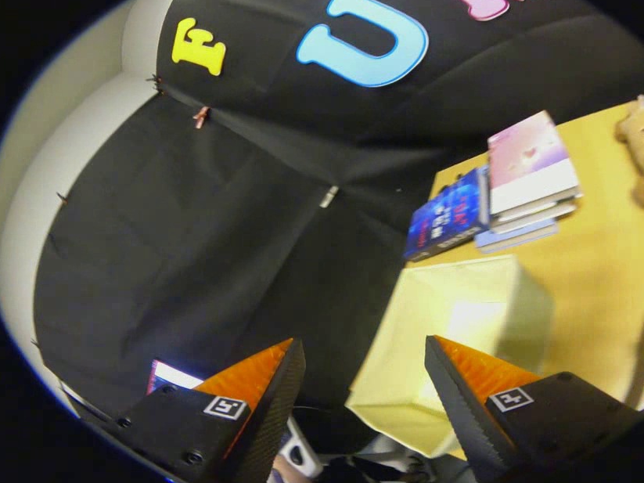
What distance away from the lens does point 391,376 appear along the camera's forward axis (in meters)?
0.365

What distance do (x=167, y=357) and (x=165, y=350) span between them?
0.110 ft

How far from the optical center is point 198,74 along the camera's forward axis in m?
0.812

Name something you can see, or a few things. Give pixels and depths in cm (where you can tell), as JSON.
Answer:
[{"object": "yellow table", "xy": [606, 259]}, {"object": "storage box", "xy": [458, 329], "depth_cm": 40.0}]

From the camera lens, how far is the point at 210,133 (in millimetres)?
1053

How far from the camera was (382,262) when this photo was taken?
3.440 ft

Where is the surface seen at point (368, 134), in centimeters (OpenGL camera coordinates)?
(14.9, 43.0, -81.4)

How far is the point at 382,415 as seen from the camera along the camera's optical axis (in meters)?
0.295

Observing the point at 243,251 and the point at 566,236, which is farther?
the point at 243,251

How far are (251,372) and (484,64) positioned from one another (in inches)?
27.98

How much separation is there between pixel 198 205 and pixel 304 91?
2.117 ft

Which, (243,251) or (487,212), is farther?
(243,251)

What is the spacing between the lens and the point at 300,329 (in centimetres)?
92.1

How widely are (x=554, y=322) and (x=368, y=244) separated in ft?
2.771

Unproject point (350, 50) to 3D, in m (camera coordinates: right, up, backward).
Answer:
(0.046, 0.587, -0.501)

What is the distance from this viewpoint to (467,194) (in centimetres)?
47.3

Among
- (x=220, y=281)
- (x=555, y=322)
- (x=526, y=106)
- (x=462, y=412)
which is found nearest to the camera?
(x=462, y=412)

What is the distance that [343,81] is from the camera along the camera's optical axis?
627 mm
